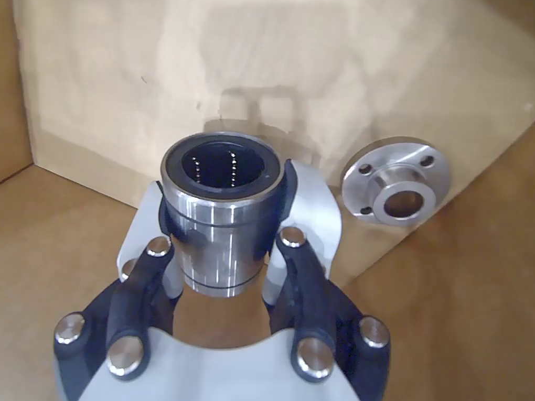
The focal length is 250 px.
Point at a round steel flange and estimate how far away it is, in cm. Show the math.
Location: (394, 182)
Edges: (343, 175), (449, 187)
Span in pixels = √((449 - 343)² + (187 - 175)²) = 107 px
True span ≈ 5.9 cm
Distance = focal length × true span / span in pixels = 250 × 5.9 / 107 = 13.8 cm
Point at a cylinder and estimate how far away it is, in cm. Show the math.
Location: (221, 181)
Edges: (220, 132), (228, 296)
Span in pixels = √((228 - 220)² + (296 - 132)²) = 164 px
True span ≈ 7.8 cm
Distance = focal length × true span / span in pixels = 250 × 7.8 / 164 = 11.9 cm
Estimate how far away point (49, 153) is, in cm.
19.5
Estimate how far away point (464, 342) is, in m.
0.112
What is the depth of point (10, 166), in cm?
18.5
